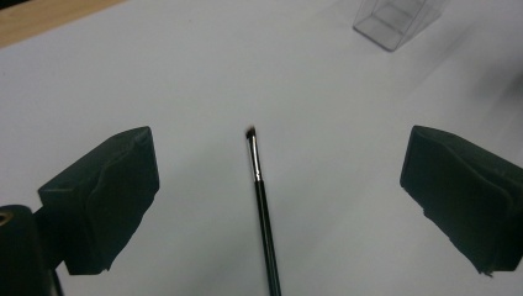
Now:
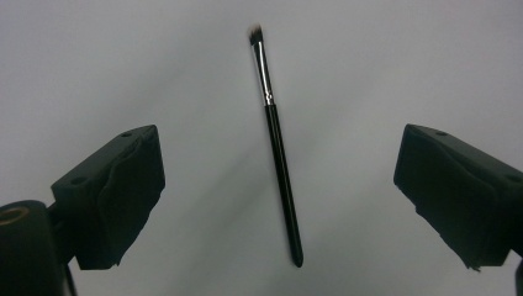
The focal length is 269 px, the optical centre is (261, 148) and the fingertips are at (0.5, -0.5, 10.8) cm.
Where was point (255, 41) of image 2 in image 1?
[250, 136]
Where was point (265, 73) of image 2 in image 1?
[257, 158]
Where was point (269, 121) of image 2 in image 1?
[257, 194]
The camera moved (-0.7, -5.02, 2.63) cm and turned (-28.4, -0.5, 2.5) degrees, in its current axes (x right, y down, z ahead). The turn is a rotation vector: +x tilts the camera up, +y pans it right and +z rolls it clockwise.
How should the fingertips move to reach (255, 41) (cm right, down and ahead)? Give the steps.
In image 1: (250, 136)
Lens distortion: small
Corrected for the turn = (250, 136) rotated by (28.4, 0.5, -2.5) degrees = (247, -13)
Disparity in y = -13 - 41 = -54 px
Pixels from centre = -13 - 148 = -161 px
Depth = (focal length × move down - pixels from centre × move ahead) / disparity = (269 × (-5.02) - (-161) × 2.63) / (-54) = (-1350.38 - (-423.43)) / (-54) = -926.95 / (-54) = 17.2 cm
Right of the camera = (x - centre x) × depth / focal length = (255 - 261) × 17.2 / 269 = -0.4 cm
Down from the camera = (y - centre y) × depth / focal length = (41 - 148) × 17.2 / 269 = -6.8 cm
From the fingertips = (right, down, depth) - fingertips = (-0.4, -6.8, 17.2) - (0.5, -0.5, 10.8) = (-0.9, -6.3, 6.4) cm
If I closed now, would that point be between the fingertips? no
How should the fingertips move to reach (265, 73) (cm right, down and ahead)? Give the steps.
In image 1: (257, 158)
Lens distortion: small
Corrected for the turn = (257, 158) rotated by (28.4, 0.5, -2.5) degrees = (256, 15)
Disparity in y = 15 - 73 = -58 px
Pixels from centre = 15 - 148 = -133 px
Depth = (focal length × move down - pixels from centre × move ahead) / disparity = (269 × (-5.02) - (-133) × 2.63) / (-58) = (-1350.38 - (-349.79)) / (-58) = -1000.59 / (-58) = 17.3 cm
Right of the camera = (x - centre x) × depth / focal length = (265 - 261) × 17.3 / 269 = 0.3 cm
Down from the camera = (y - centre y) × depth / focal length = (73 - 148) × 17.3 / 269 = -4.8 cm
From the fingertips = (right, down, depth) - fingertips = (0.3, -4.8, 17.3) - (0.5, -0.5, 10.8) = (-0.2, -4.3, 6.5) cm
If I closed now, would that point be between the fingertips? no
